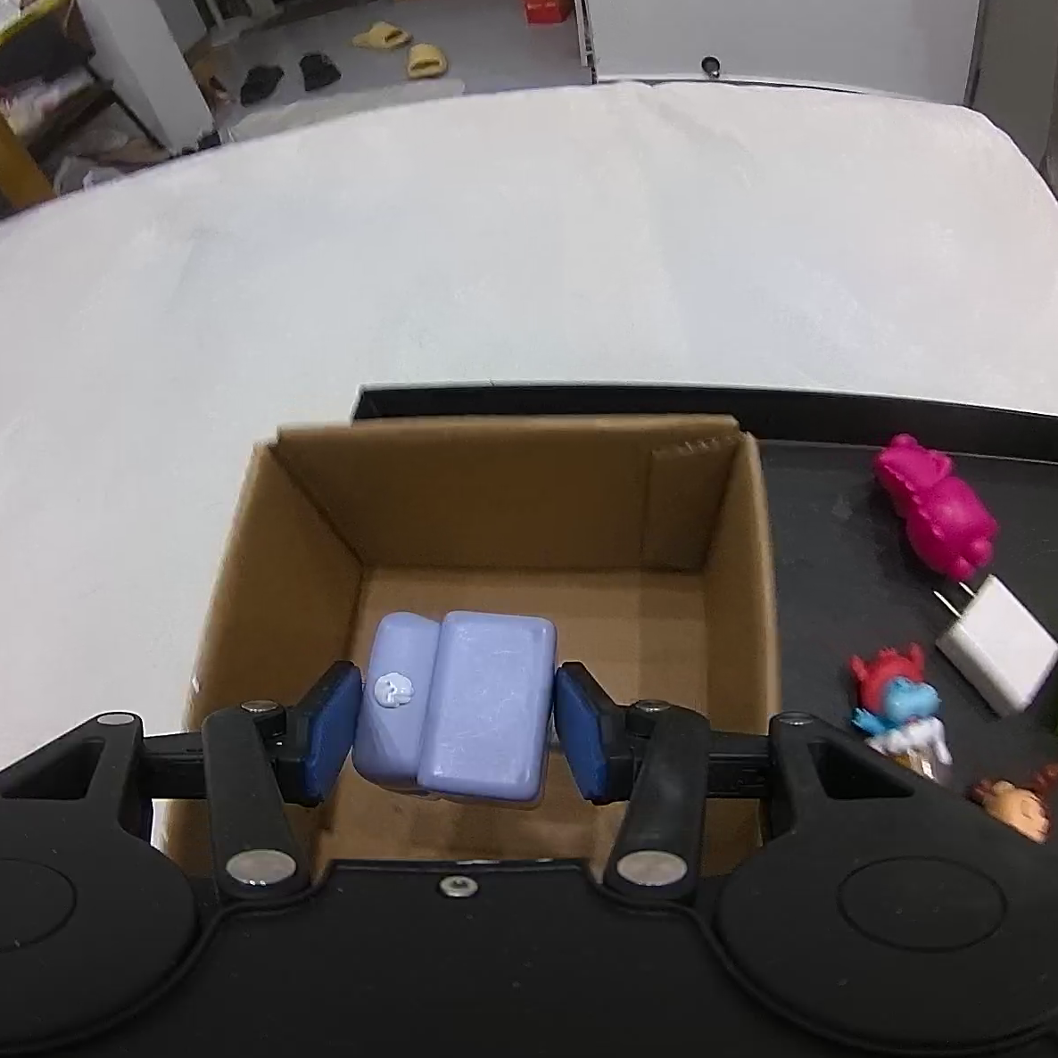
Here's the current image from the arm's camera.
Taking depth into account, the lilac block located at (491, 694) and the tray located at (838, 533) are 20.0 centimetres apart.
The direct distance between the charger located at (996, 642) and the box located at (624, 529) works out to 16.2 centimetres.
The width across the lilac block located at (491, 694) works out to 2.4 centimetres.
